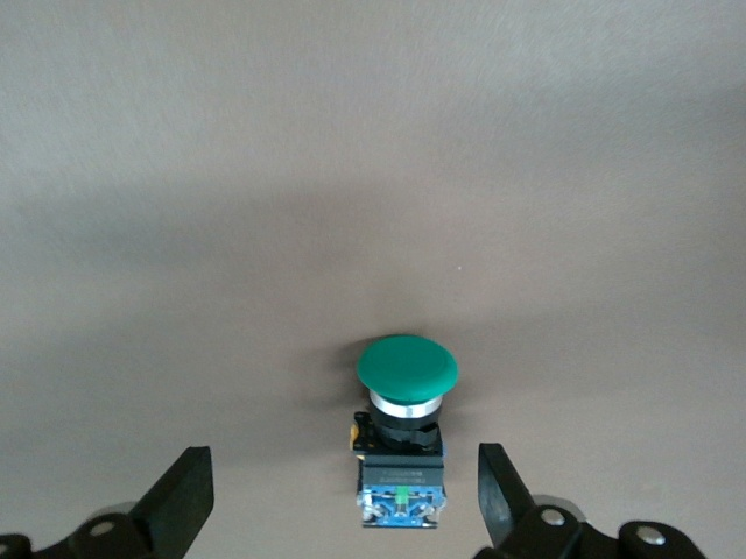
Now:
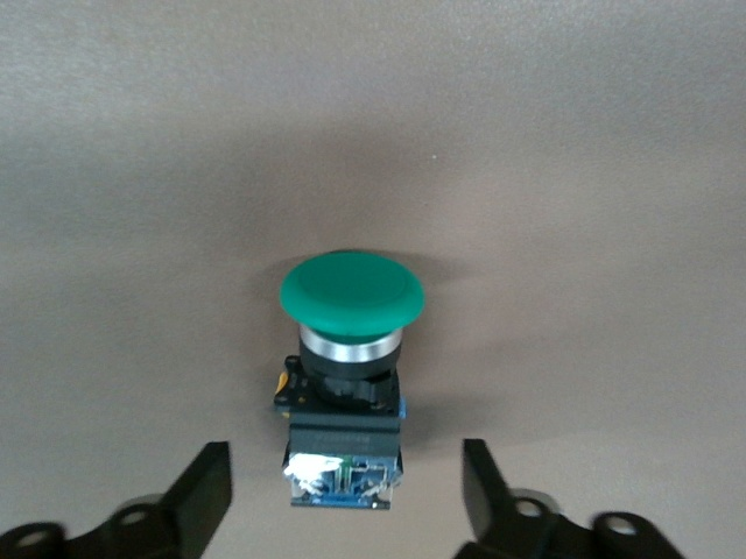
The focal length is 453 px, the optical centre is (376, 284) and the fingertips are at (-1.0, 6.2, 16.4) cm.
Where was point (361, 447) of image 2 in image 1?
[415, 479]
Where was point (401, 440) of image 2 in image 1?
[445, 473]
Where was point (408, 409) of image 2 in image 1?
[445, 450]
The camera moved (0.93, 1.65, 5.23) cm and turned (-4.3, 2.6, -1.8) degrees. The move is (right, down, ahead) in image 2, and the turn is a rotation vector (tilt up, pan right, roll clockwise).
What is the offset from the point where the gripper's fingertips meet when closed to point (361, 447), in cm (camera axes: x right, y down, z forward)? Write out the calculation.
Match in image 1: (415, 479)
Lens distortion: small
Without the rotation = (415, 479) rotated by (4.3, -2.6, 1.8) degrees = (388, 440)
Parallax in x = 388 - 361 = 27 px
Pixels from centre = 388 - 376 = 12 px
Depth = (focal length × move right - pixels from centre × move ahead) / parallax = (453 × 0.93 - 12 × 5.23) / 27 = (421.29 - 62.76) / 27 = 358.53 / 27 = 13.3 cm
Right of the camera = (x - centre x) × depth / focal length = (361 - 376) × 13.3 / 453 = -0.4 cm
Down from the camera = (y - centre y) × depth / focal length = (447 - 284) × 13.3 / 453 = 4.8 cm
Offset = (right, down, depth) - fingertips = (-0.4, 4.8, 13.3) - (-1.0, 6.2, 16.4) = (0.6, -1.4, -3.1) cm
Would closing now pinch that exact spot? maybe
